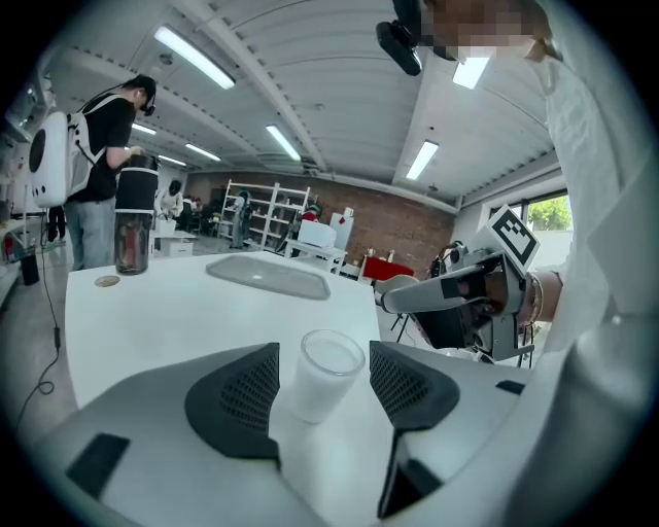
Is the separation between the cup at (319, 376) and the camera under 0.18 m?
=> yes
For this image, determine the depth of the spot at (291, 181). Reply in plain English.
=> 4.42 m, roughly.
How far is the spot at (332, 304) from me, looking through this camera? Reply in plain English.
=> 0.41 m, roughly.
